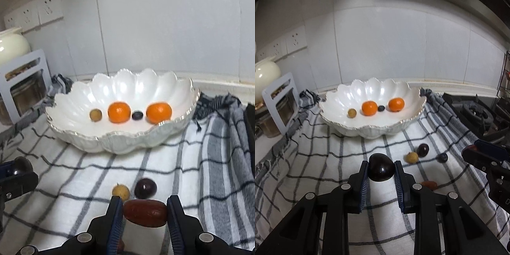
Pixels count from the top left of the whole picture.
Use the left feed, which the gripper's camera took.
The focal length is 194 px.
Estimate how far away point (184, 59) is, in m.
0.422
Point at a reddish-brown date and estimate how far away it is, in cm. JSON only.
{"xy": [145, 213], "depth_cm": 11.7}
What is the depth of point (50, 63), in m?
0.504
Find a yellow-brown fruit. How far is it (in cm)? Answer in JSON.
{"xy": [120, 190], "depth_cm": 22.9}
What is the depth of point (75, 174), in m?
0.281
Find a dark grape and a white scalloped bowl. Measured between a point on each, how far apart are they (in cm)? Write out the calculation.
Dark grape: pixel (145, 187), depth ≈ 22.8 cm
White scalloped bowl: pixel (166, 128), depth ≈ 25.7 cm
Difference in the image plane ≈ 7.8 cm
Depth difference = 25.7 - 22.8 = 2.9 cm
Distance = √(difference in the image plane² + depth difference²) = √(7.8² + 2.9²) = 8.3 cm
